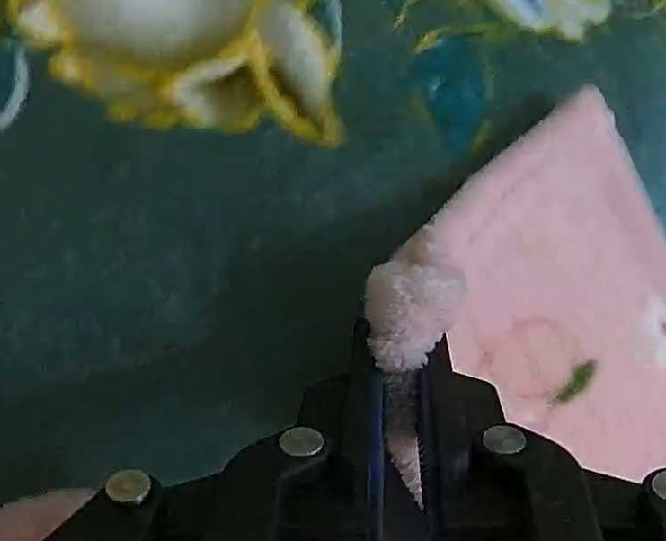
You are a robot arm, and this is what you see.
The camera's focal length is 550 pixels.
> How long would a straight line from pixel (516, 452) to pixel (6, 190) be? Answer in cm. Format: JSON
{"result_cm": 12.0}
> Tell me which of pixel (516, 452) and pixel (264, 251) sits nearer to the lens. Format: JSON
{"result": "pixel (516, 452)"}
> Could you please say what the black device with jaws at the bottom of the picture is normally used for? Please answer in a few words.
Grasping and moving objects
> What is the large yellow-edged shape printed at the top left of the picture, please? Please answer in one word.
Flower
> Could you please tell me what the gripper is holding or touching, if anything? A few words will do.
A pink fuzzy cloth
